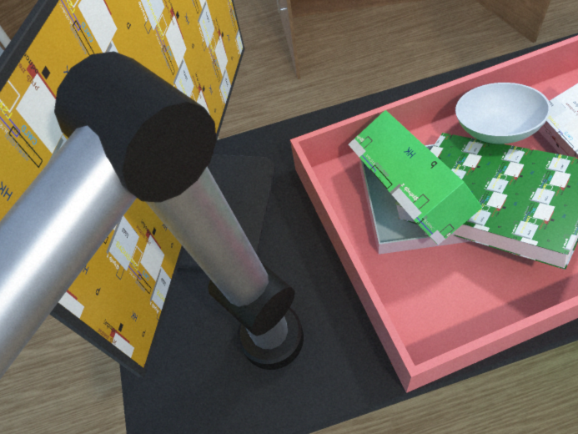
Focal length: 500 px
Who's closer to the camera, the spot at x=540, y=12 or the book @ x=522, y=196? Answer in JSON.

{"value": "book @ x=522, y=196"}

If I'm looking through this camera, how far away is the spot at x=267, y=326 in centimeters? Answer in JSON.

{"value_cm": 54.6}

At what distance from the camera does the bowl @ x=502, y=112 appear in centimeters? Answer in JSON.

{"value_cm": 79.9}

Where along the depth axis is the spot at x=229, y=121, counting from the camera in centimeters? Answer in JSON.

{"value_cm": 210.9}

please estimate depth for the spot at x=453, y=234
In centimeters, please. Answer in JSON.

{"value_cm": 70.3}

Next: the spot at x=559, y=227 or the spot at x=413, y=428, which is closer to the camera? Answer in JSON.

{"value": "spot at x=559, y=227"}

